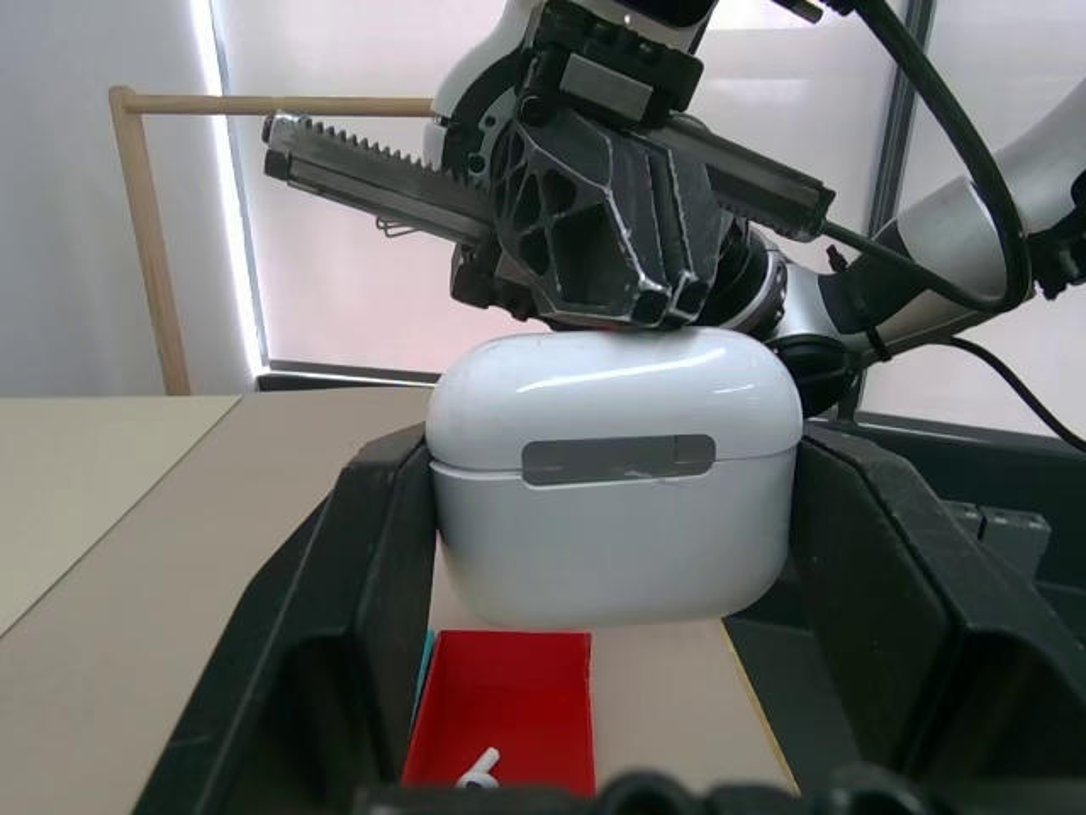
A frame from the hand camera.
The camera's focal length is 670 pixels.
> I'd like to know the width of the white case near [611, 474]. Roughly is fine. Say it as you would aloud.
five centimetres
